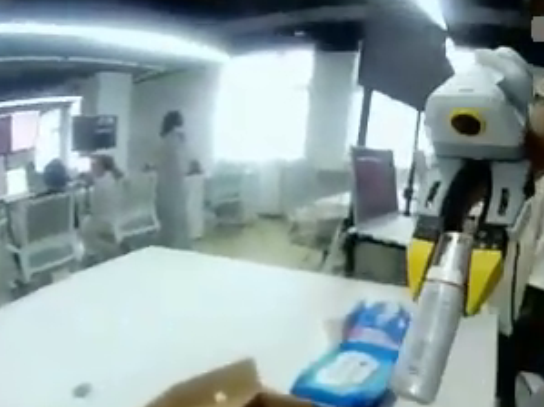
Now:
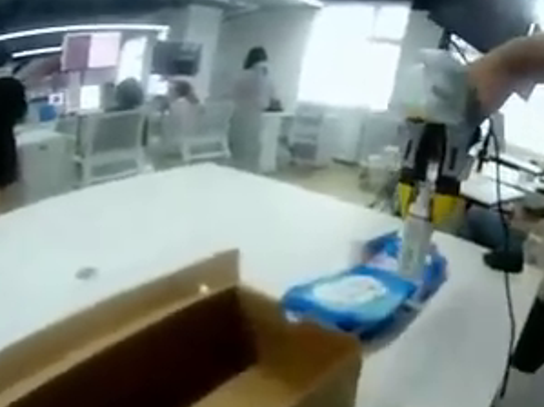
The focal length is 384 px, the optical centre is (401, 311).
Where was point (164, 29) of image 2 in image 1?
[77, 100]
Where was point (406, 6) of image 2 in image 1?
[310, 49]
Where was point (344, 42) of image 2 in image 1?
[254, 94]
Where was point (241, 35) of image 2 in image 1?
[151, 99]
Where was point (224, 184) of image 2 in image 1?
[178, 270]
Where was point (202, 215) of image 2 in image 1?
[171, 309]
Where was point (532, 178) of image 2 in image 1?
hidden
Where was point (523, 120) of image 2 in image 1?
hidden
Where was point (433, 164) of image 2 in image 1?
moved
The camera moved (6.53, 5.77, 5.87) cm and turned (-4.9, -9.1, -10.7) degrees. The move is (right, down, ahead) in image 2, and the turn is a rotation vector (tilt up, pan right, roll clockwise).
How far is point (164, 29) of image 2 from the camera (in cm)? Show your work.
In image 1: (77, 100)
Lens distortion: too large to triangulate
Depth by eye ≈ 375.4 cm
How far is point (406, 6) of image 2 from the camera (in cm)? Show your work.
In image 1: (310, 49)
Lens distortion: too large to triangulate
Depth by eye ≈ 391.1 cm
